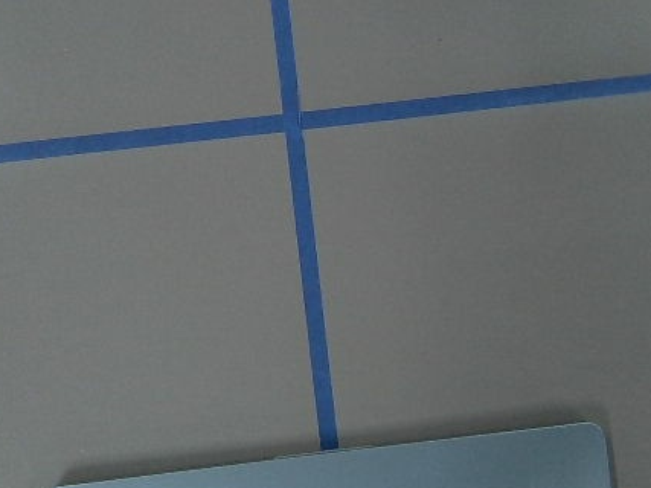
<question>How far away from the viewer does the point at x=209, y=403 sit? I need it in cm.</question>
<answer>38.4 centimeters</answer>
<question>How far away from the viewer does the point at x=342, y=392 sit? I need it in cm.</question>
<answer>38.7 centimeters</answer>
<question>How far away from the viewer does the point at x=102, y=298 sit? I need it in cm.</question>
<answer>38.3 centimeters</answer>
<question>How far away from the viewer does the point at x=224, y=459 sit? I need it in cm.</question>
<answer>38.2 centimeters</answer>
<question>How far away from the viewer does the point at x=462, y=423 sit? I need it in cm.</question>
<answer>38.9 centimeters</answer>
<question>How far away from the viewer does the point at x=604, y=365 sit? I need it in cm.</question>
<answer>39.4 centimeters</answer>
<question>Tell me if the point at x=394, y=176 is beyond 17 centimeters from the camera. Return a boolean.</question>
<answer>True</answer>
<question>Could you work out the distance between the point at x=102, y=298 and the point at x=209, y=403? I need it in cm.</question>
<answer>8.2 centimeters</answer>
